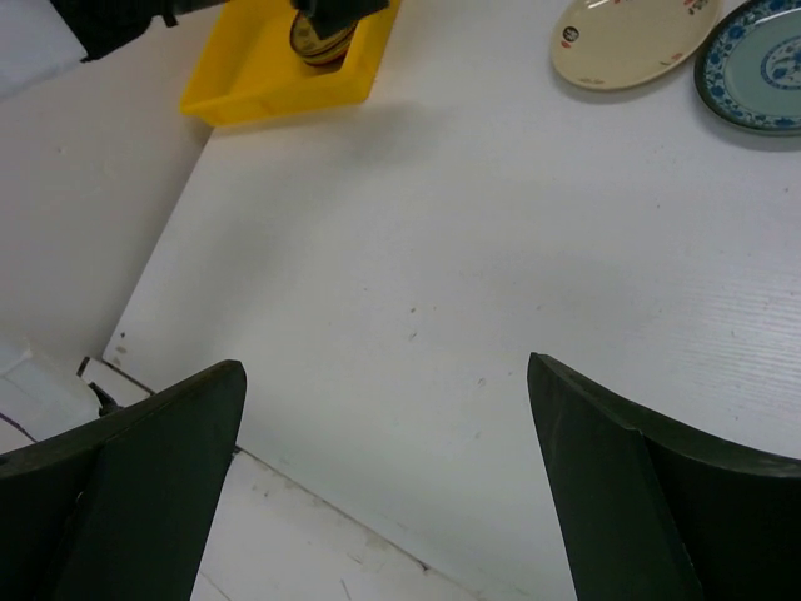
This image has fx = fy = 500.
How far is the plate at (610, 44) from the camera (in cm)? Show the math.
Actual size: about 14.0 cm
Edge pixels: (551, 45), (698, 45)
Size in pixels = 698 - 551 = 147 px
Distance from the camera = focal length * actual size / size in pixels = 500 * 14.0 / 147 = 47.6 cm
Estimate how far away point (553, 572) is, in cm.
36.1
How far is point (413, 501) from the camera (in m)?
0.435
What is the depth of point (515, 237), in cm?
47.2
